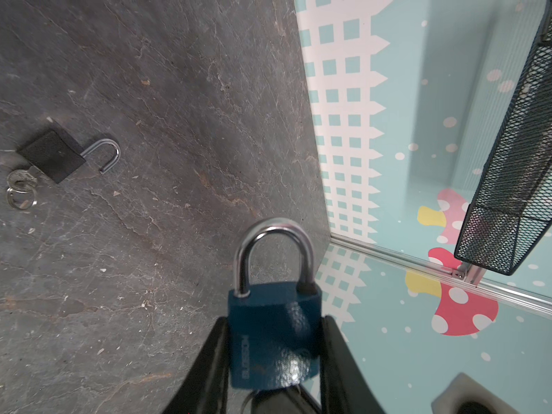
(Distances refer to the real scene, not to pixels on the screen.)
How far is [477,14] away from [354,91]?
21.4 centimetres

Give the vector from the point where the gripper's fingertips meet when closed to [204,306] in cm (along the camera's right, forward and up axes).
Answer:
(-11.4, 28.4, -10.3)

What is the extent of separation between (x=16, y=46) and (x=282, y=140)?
372mm

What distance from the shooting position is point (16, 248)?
182 mm

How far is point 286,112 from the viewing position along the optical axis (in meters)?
0.46

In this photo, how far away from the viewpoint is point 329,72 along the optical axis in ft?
1.68

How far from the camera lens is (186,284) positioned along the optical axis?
0.34 metres

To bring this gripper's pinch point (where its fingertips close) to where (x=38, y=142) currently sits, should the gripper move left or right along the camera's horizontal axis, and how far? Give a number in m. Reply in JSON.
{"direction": "left", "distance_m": 0.180}

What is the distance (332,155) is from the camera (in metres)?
0.67

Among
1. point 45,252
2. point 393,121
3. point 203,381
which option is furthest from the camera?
point 393,121

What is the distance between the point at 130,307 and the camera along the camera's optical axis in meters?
0.27

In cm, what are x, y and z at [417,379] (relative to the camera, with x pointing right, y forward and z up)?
(36.7, 62.1, -41.9)

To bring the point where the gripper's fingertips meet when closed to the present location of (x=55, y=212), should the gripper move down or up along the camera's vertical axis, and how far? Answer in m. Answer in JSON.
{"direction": "up", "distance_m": 0.044}

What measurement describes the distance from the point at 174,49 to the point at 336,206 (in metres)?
0.67

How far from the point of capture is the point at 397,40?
41.7 cm

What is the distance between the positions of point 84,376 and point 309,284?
30.2cm

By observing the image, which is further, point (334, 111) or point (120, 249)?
point (334, 111)

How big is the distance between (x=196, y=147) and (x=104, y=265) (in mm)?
164

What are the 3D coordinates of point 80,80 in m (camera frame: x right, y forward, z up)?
(-0.168, 0.192, 0.102)

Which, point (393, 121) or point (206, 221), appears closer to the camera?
point (206, 221)

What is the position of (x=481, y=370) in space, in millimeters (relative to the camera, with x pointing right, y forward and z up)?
(514, 601, -382)

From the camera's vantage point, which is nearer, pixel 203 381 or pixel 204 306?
pixel 203 381

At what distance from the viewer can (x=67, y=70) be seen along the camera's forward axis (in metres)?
0.18

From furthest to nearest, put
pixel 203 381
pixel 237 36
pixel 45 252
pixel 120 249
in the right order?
pixel 237 36
pixel 120 249
pixel 45 252
pixel 203 381

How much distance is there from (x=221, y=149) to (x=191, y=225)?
0.367 ft

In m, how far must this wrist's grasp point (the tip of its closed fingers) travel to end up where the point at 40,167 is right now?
0.21

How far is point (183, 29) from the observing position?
10.04 inches
